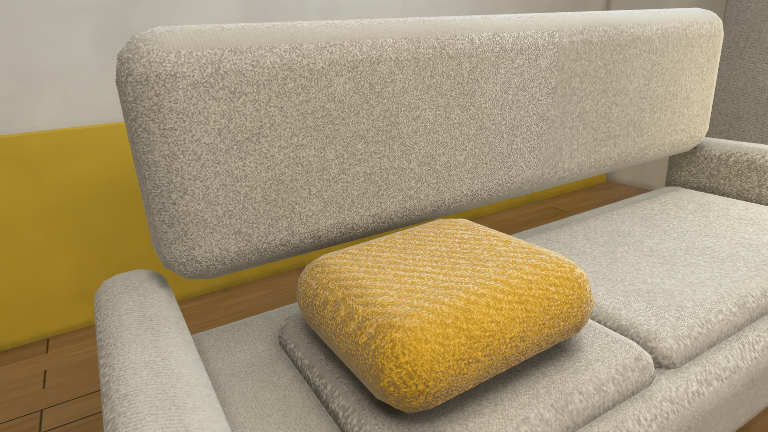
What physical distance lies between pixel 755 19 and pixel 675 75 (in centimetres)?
126.9

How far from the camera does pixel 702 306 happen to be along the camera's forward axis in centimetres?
112.0

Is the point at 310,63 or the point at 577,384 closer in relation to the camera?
the point at 577,384

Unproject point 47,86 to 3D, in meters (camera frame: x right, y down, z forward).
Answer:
(-1.374, -0.529, 2.034)

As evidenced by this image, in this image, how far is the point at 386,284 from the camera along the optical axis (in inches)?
36.10

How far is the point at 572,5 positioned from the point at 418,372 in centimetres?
335.9

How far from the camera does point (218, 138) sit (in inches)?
39.62

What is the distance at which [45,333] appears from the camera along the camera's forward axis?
2.116 metres

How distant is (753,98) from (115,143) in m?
3.108

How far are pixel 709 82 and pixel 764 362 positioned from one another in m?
1.183

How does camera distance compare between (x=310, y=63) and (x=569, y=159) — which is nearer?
(x=310, y=63)

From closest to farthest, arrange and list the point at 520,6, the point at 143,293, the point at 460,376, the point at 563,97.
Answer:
the point at 460,376 → the point at 143,293 → the point at 563,97 → the point at 520,6

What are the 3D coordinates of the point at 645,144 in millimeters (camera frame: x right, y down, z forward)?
(923, -252, 1758)

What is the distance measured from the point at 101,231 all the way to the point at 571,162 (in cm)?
189.3

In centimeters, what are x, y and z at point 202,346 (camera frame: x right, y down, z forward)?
(-43.0, 30.9, 118.0)

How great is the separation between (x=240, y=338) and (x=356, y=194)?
44.7 centimetres

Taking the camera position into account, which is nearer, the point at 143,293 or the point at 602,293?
the point at 143,293

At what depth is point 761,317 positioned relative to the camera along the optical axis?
1.175 meters

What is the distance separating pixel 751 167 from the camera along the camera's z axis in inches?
74.52

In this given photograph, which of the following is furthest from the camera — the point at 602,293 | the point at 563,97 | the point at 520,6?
the point at 520,6

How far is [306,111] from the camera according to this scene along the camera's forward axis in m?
1.086

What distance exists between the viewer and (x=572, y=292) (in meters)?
0.909

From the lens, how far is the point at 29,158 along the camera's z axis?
1927mm
